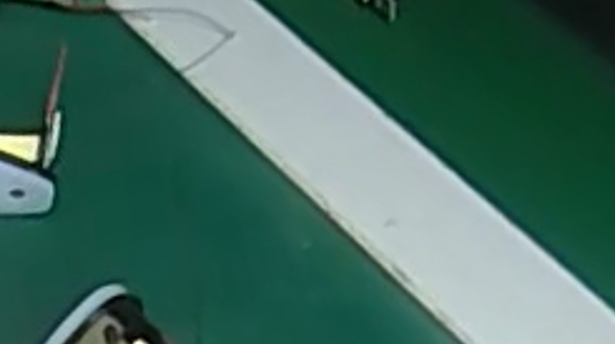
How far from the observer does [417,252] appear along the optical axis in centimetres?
45.2

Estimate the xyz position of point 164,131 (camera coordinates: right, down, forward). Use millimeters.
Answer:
(-48, -13, 470)

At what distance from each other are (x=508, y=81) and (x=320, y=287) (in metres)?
0.16

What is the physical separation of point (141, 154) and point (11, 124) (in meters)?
0.04

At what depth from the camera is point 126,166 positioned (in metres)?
0.46

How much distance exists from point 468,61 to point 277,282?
0.16 m

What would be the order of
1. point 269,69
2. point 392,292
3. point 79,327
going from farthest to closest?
point 269,69 → point 392,292 → point 79,327

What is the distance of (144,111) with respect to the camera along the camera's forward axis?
47.5cm

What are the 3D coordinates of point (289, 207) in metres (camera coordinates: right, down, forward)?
(-0.006, 0.011, 0.458)

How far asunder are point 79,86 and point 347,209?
10.0 centimetres

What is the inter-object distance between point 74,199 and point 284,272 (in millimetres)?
71

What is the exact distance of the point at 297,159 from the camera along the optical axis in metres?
0.47

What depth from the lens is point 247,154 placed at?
0.47 metres

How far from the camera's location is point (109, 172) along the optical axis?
0.45 metres

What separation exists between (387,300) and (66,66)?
0.14 meters

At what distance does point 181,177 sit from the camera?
0.46 m

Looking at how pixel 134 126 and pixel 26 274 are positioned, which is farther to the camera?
pixel 134 126

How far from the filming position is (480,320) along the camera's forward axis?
43.3 cm

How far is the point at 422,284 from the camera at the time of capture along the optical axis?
1.450 ft

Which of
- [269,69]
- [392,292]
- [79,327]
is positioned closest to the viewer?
[79,327]

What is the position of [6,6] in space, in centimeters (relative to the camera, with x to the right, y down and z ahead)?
(-10.9, -6.0, 51.0)

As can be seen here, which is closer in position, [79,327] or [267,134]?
[79,327]

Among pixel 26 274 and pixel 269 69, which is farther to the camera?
pixel 269 69
